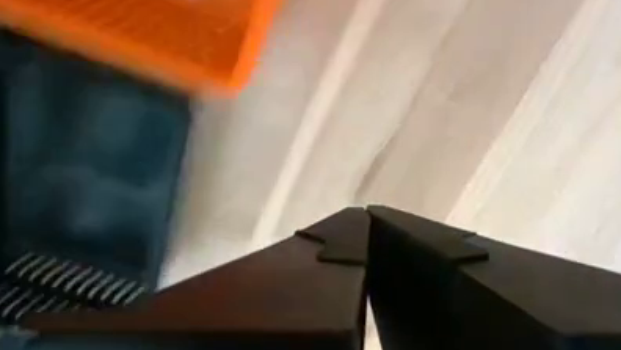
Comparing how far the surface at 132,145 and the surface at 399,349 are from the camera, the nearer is the surface at 399,349.
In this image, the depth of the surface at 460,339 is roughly 6 centimeters.
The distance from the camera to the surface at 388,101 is 26 centimeters.
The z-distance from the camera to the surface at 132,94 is 25 centimeters.
